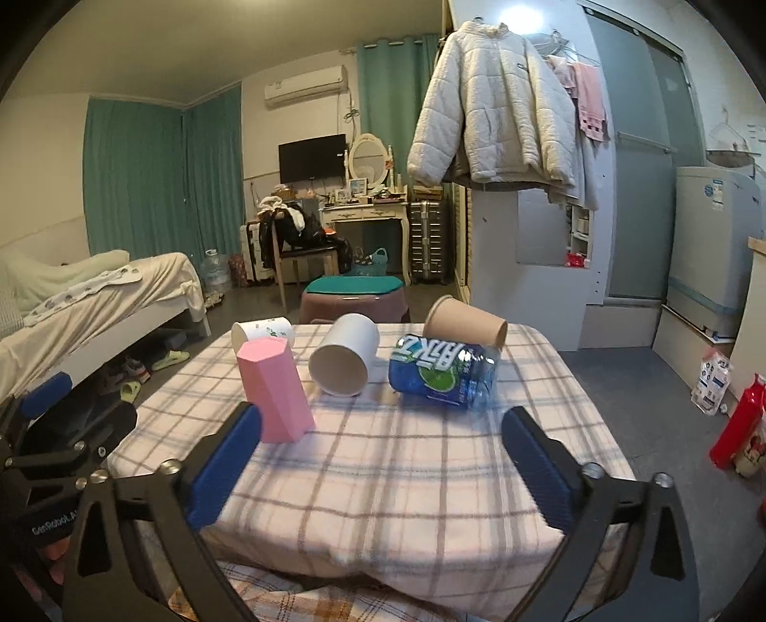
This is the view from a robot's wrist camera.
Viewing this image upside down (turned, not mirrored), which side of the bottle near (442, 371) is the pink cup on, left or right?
right
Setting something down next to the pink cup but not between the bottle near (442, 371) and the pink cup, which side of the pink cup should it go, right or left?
left
